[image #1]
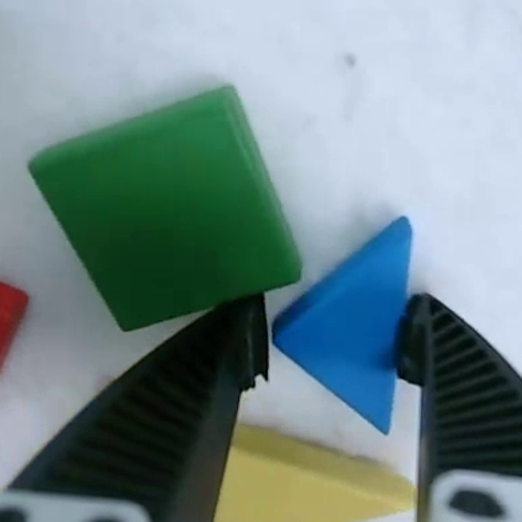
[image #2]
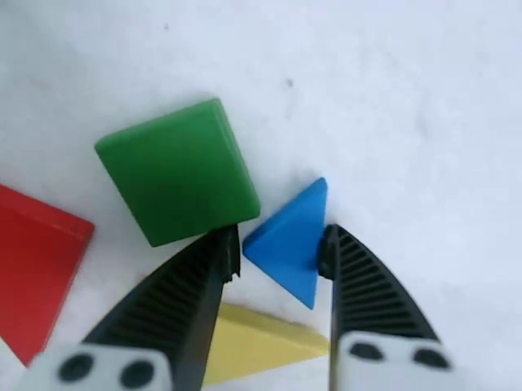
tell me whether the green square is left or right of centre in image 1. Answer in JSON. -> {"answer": "left"}
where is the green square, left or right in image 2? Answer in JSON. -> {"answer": "left"}
